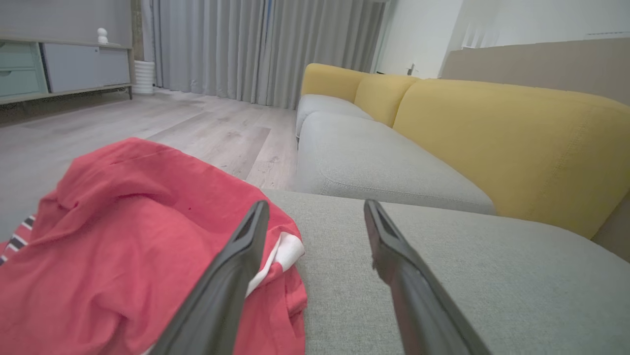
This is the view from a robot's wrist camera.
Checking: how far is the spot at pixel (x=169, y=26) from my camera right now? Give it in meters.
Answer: 2.938m
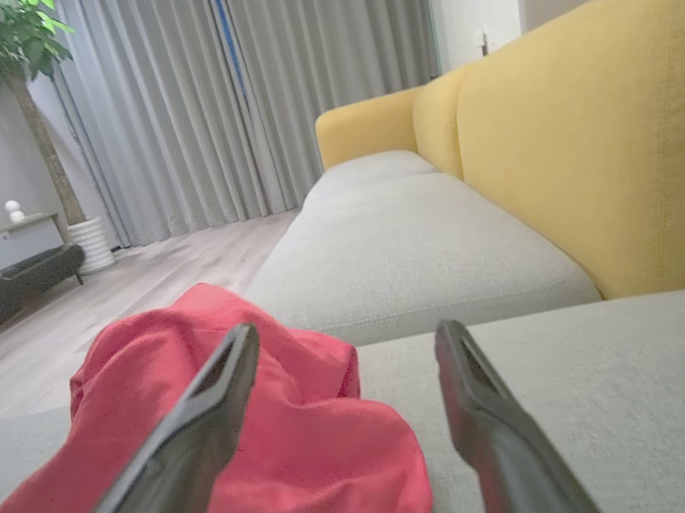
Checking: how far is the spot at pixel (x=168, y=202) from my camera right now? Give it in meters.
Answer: 3.748m
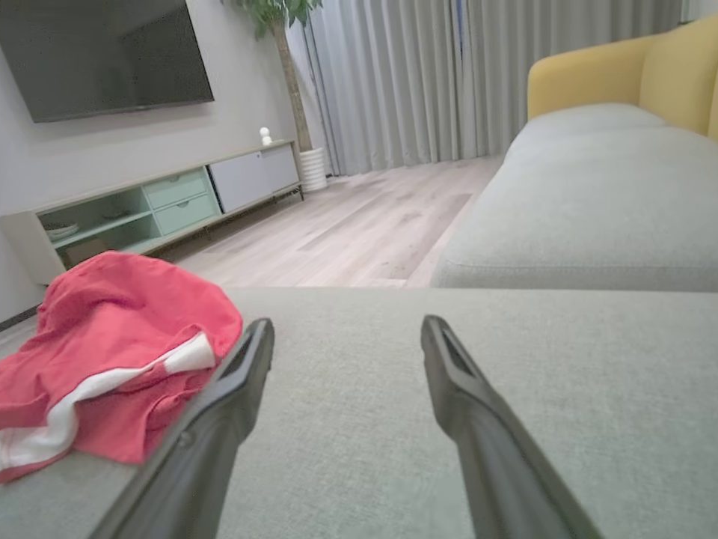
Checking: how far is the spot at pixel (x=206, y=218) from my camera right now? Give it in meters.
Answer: 2.288m
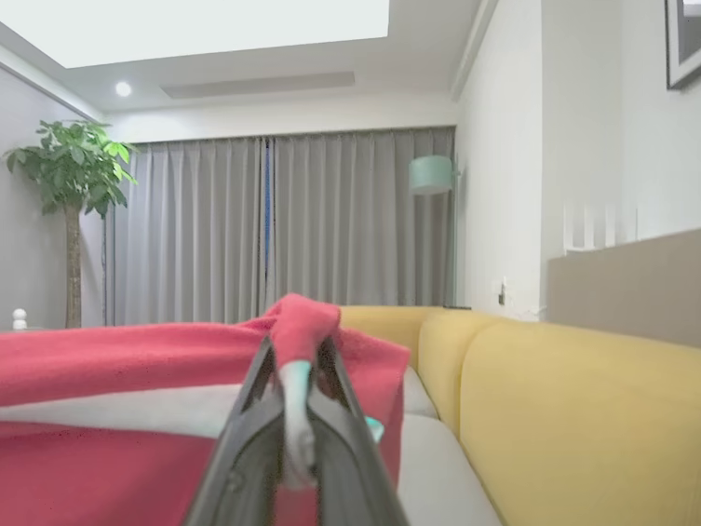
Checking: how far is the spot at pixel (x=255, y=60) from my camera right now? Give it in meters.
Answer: 3.153m
